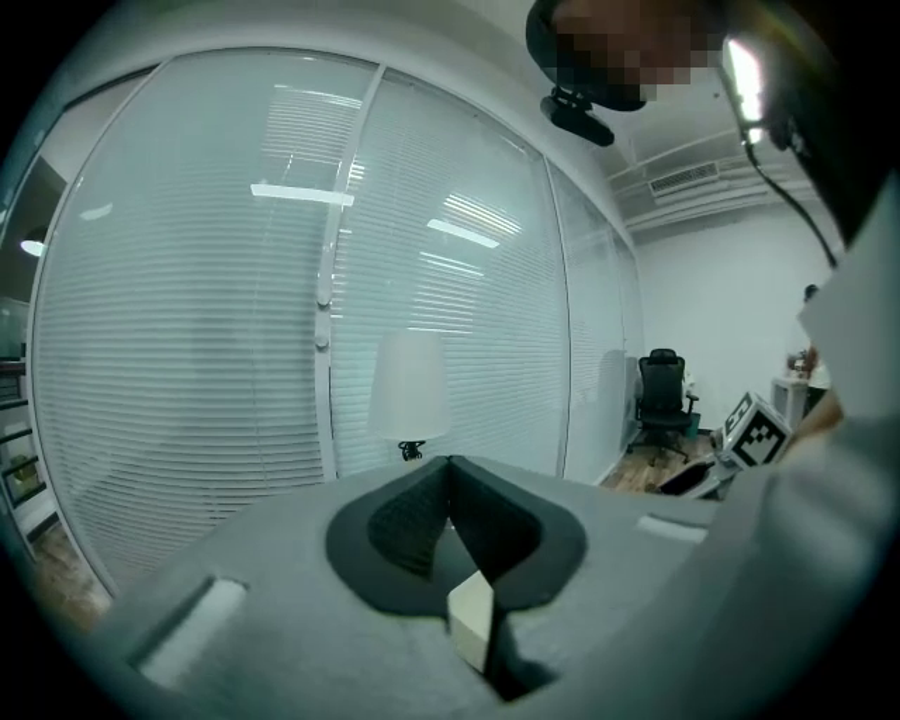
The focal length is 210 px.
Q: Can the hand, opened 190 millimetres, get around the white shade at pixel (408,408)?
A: yes
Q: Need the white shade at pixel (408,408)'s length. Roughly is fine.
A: ~176 millimetres
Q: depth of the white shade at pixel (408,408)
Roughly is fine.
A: ~324 millimetres
